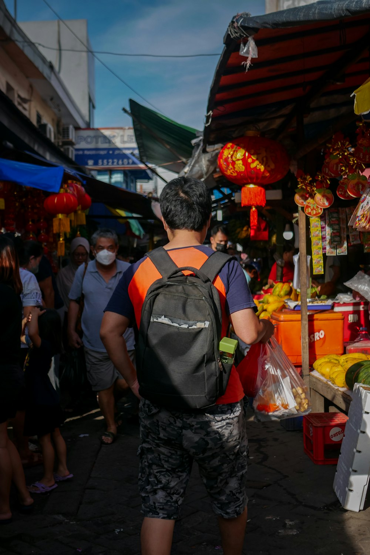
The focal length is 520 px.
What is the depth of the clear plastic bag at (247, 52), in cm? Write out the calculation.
Opposite edges: (241, 40), (248, 68)
Physical size ≈ 20.2 cm
Size in the image = √((248 - 241)² + (68 - 40)²) = 29 px
Depth = focal length · physical size / size in the image = 520 · 20.2 / 29 = 362.2 cm
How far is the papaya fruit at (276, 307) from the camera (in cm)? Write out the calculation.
Opposite edges: (266, 310), (284, 301)
Physical size ≈ 27.1 cm
Size in the image = √((284 - 266)² + (310 - 301)²) = 20 px
Depth = focal length · physical size / size in the image = 520 · 27.1 / 20 = 704.6 cm
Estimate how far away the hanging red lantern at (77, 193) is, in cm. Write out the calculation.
Opposite edges: (68, 180), (82, 200)
Physical size ≈ 34.3 cm
Size in the image = √((82 - 68)² + (200 - 180)²) = 24 px
Depth = focal length · physical size / size in the image = 520 · 34.3 / 24 = 743.2 cm
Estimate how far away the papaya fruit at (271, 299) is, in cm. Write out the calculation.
Opposite edges: (262, 301), (279, 298)
Physical size ≈ 25.3 cm
Size in the image = √((279 - 262)² + (301 - 298)²) = 17 px
Depth = focal length · physical size / size in the image = 520 · 25.3 / 17 = 773.9 cm
